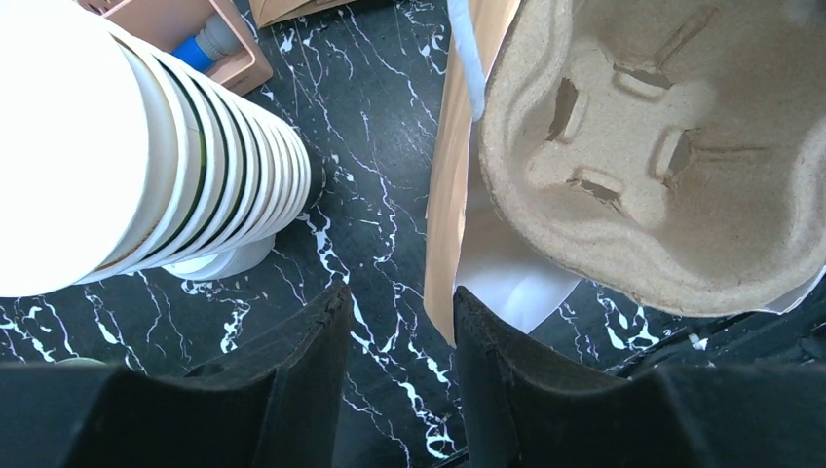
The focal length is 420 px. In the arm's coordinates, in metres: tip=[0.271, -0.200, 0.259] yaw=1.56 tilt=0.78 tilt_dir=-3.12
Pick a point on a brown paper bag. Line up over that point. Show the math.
Brown paper bag: at (448, 189)
Spot straight below the gripper: (412, 230)
Offset right in the picture ≈ 0.016 m
Offset up in the picture ≈ 0.034 m
Picture right, in the arm's axes = (cos(yaw), sin(yaw)) = (cos(1.56), sin(1.56)) = (0.011, 1.000)
Picture up, in the arm's axes = (-sin(yaw), cos(yaw)) = (-1.000, 0.011)
Move = offset right × picture right + offset up × picture up = 0.016 × (0.011, 1.000) + 0.034 × (-1.000, 0.011) = (-0.034, 0.016) m
New position = tip + move = (0.271, -0.200) + (-0.034, 0.016) = (0.237, -0.184) m
Length of the move = √((-0.034)² + 0.016²) = 0.038 m
Lined up before moving (within 0.02 m)? 0.038 ≥ 0.02, so no
